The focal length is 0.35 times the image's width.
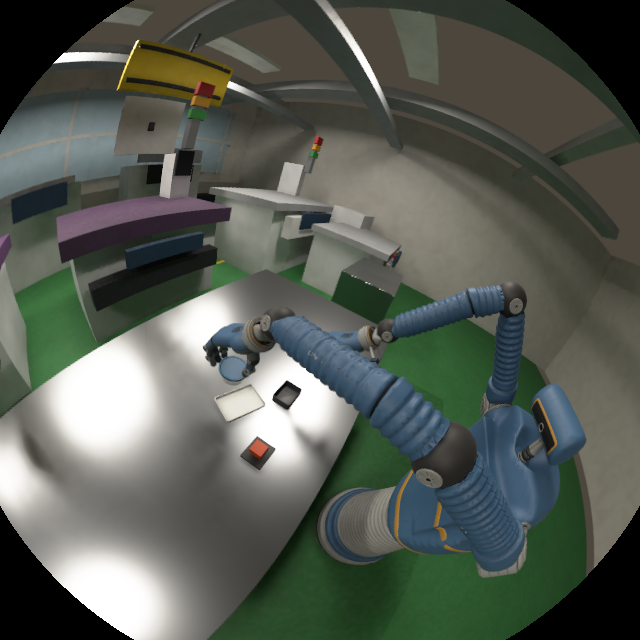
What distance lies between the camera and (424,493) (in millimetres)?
572

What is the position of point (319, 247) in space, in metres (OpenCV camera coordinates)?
(-0.008, -1.180, 3.503)

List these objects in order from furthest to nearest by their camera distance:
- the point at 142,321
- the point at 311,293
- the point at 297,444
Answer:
the point at 142,321, the point at 311,293, the point at 297,444

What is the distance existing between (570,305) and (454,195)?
4.617 metres

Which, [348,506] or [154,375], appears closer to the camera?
[154,375]

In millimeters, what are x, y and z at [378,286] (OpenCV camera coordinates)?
(643, -368, 2377)

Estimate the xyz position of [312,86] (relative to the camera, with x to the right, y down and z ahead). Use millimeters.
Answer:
(-137, -4271, 2468)

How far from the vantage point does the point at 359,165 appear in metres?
4.764

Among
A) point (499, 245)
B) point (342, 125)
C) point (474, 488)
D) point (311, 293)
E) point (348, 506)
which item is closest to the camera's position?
point (474, 488)

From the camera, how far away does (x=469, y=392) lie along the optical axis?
2.641 metres

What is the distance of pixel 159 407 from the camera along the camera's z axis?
27.77 inches

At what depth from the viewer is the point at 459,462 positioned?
8.54 inches

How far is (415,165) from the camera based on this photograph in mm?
4180

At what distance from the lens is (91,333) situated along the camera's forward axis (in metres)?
1.555

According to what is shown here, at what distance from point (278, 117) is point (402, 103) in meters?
4.684

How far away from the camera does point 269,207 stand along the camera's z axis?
281.3 cm

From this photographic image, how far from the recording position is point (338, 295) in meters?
2.587

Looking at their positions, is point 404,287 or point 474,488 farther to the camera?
point 404,287

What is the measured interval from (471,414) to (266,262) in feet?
12.351

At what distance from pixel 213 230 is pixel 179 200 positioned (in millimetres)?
743

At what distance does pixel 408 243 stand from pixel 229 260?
4.224m

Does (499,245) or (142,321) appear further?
(499,245)

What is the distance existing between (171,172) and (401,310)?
4573mm
